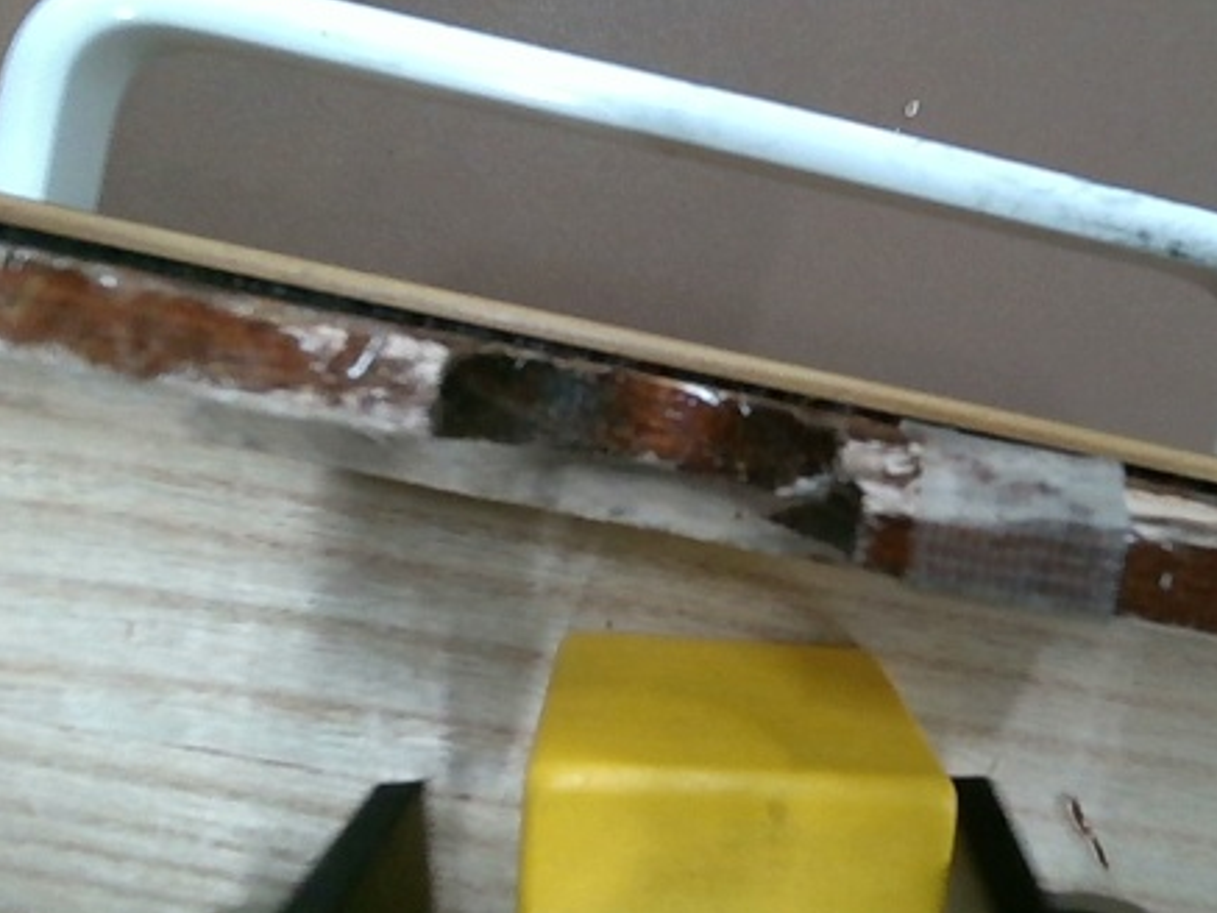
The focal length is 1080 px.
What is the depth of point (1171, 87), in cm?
27.9
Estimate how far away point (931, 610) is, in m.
0.165
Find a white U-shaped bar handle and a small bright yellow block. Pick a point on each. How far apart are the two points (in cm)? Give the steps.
White U-shaped bar handle: pixel (90, 34), depth ≈ 12.0 cm
Small bright yellow block: pixel (739, 842), depth ≈ 11.5 cm
Gap in the image plane ≈ 11.5 cm
Depth gap = 12.0 - 11.5 = 0.5 cm
Total distance = √(gap in the image plane² + depth gap²) = √(11.5² + 0.5²) = 11.5 cm
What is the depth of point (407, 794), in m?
0.147
